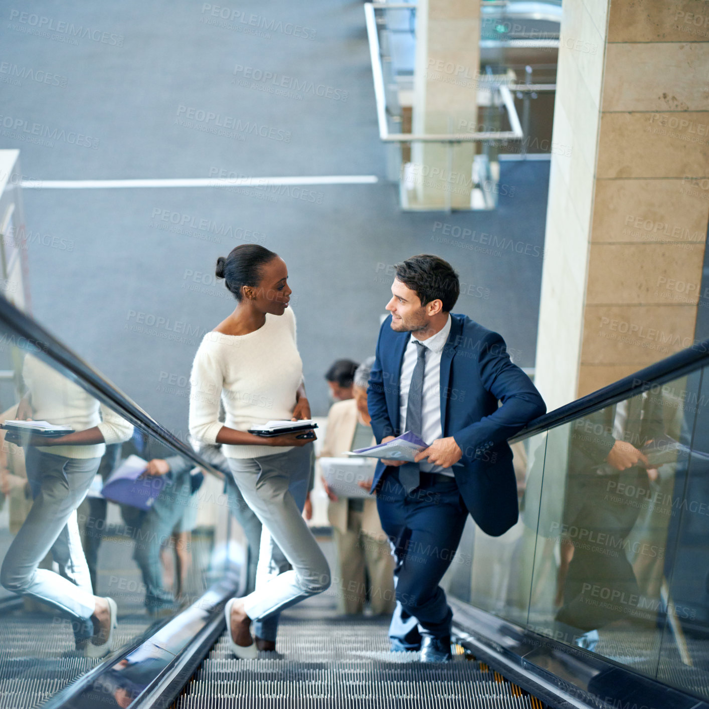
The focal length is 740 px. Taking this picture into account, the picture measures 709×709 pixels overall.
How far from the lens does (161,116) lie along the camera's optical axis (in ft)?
41.8

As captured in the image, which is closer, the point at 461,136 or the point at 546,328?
the point at 546,328

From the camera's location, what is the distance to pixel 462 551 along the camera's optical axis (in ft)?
18.3

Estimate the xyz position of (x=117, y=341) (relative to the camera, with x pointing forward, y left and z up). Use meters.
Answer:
(8.96, 2.87, 0.16)

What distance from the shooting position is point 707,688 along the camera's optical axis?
2275mm

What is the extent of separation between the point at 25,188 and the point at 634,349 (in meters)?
9.50

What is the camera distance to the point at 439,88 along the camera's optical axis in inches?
396

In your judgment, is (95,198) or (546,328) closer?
(546,328)

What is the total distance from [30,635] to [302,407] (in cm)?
167

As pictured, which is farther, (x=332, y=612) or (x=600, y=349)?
(x=332, y=612)

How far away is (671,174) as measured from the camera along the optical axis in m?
4.44

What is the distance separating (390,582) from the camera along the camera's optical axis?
18.3 ft

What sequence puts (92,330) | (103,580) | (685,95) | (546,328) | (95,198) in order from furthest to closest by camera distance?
(95,198) → (92,330) → (546,328) → (685,95) → (103,580)

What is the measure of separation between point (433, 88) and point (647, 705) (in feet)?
29.4

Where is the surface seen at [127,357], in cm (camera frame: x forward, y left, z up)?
(879, 270, -3)

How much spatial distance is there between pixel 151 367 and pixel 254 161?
4.43 meters

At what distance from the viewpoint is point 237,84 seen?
13359 millimetres

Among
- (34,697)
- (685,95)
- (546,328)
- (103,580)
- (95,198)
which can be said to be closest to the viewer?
(34,697)

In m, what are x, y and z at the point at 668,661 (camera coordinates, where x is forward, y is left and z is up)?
(2.50, -1.06, -1.03)

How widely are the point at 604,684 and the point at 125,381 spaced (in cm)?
682

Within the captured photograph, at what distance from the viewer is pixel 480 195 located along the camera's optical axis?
10.8 meters

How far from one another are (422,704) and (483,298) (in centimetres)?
685

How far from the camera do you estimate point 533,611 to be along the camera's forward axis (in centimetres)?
373
